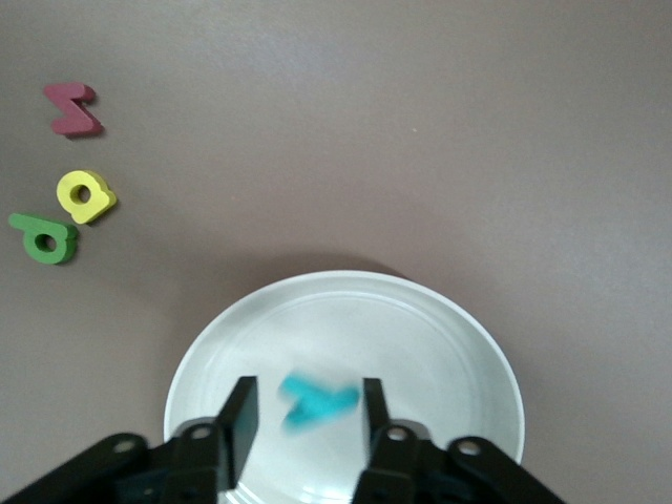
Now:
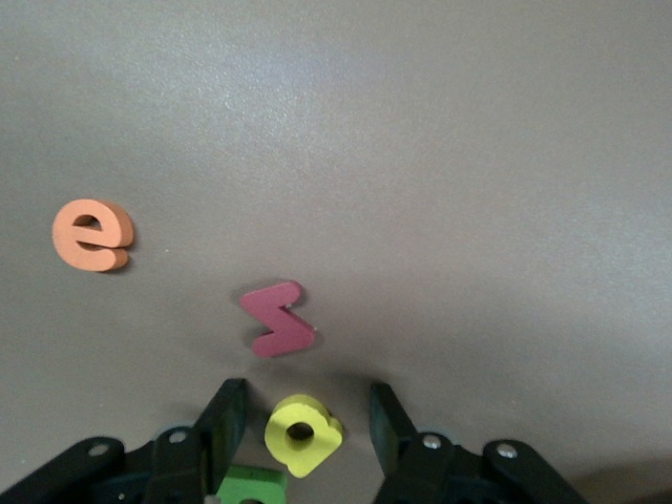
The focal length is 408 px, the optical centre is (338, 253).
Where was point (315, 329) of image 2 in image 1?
[101, 124]
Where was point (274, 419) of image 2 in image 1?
[64, 179]
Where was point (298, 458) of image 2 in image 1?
[79, 210]
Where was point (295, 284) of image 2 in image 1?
[85, 85]
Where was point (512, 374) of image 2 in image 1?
[234, 177]
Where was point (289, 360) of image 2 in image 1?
[82, 144]
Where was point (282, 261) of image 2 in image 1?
[81, 70]
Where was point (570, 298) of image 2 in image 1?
[278, 129]
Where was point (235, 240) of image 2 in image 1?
[47, 48]
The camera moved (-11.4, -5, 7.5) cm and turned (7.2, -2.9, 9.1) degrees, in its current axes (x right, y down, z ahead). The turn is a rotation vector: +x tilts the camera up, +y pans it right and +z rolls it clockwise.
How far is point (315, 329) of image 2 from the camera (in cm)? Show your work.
Match in image 1: (101, 124)
Lens distortion: small
Without the rotation = (101, 124) rotated by (-7.2, 2.9, -9.1) degrees = (121, 216)
Disparity in x = 121 − 315 = -194 px
Pixels from centre = 121 − 338 = -217 px
Depth = (focal length × move right − pixels from centre × move ahead) / disparity = (408 × (-11.4) − (-217) × 7.5) / (-194) = (-4651.2 − (-1627.5)) / (-194) = -3023.7 / (-194) = 15.6 cm
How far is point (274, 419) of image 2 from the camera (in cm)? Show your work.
Match in image 1: (64, 179)
Lens distortion: small
Without the rotation = (64, 179) rotated by (-7.2, 2.9, -9.1) degrees = (91, 273)
Disparity in x = 91 − 274 = -183 px
Pixels from centre = 91 − 338 = -247 px
Depth = (focal length × move right − pixels from centre × move ahead) / disparity = (408 × (-11.4) − (-247) × 7.5) / (-183) = (-4651.2 − (-1852.5)) / (-183) = -2798.7 / (-183) = 15.3 cm
